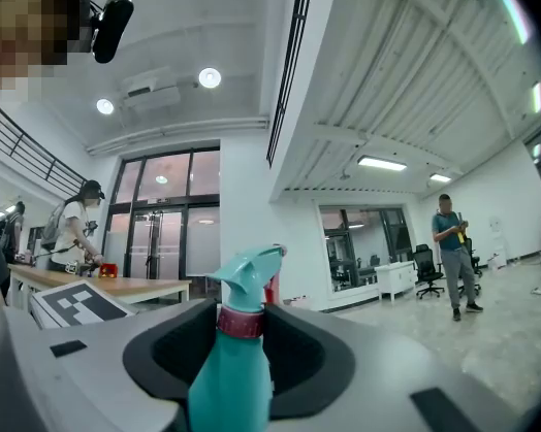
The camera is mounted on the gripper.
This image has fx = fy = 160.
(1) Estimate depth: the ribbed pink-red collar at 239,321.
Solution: Roughly 0.3 feet
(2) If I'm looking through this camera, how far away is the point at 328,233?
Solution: Roughly 11.9 feet
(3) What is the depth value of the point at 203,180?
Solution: Roughly 11.5 feet
